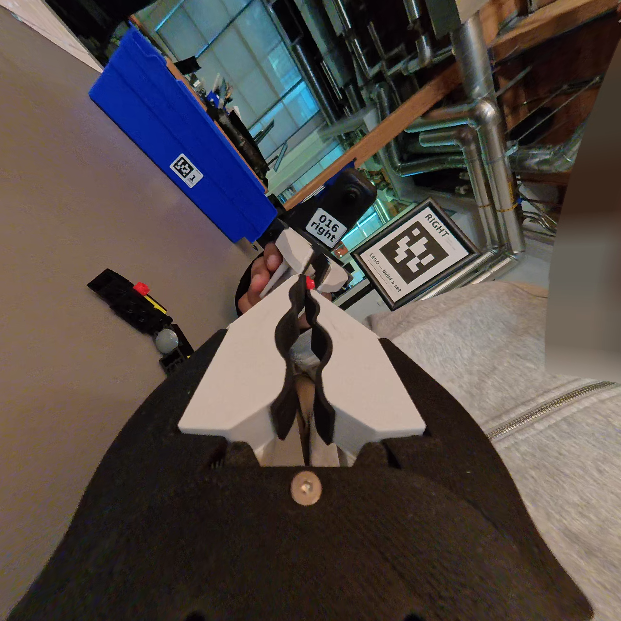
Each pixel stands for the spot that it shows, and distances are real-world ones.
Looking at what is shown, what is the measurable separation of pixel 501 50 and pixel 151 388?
3.458m

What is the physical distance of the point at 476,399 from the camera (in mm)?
261

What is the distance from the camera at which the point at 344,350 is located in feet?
0.291

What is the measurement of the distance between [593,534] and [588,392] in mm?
108

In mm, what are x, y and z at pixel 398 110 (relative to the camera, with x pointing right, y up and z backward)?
(877, 1990, -2592)

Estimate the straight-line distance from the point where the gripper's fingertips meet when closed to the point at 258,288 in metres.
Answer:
0.100

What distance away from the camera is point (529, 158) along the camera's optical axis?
7.125 ft

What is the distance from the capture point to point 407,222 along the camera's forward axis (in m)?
0.849

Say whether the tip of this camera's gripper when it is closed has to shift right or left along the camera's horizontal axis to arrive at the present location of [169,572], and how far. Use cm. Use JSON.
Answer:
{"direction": "left", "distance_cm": 2.2}

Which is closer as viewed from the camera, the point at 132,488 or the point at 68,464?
the point at 132,488

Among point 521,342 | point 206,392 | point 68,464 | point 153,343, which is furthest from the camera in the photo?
point 521,342

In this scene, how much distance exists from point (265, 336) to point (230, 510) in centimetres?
5.4

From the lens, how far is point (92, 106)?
1.092ft

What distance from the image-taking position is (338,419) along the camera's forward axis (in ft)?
0.231

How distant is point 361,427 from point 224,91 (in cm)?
237.9

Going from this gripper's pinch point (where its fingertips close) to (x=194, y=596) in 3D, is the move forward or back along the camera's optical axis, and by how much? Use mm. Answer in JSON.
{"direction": "back", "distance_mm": 114}

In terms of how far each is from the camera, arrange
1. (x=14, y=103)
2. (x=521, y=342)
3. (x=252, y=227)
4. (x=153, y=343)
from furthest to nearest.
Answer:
(x=252, y=227) → (x=521, y=342) → (x=14, y=103) → (x=153, y=343)

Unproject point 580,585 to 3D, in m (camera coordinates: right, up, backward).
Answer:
(0.155, -0.159, -0.150)

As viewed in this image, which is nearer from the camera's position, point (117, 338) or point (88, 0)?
point (117, 338)

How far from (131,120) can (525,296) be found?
22.53 inches

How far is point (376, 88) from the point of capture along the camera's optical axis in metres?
3.366

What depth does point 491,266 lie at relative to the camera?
283.9 centimetres

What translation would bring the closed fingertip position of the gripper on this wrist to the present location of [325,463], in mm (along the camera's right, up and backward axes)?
(14, -151, -79)

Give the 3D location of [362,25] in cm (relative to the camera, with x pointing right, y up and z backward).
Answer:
(68.1, 372.0, -339.6)

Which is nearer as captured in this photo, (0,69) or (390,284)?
(0,69)

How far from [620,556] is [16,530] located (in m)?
0.293

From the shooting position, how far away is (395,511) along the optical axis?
0.047 metres
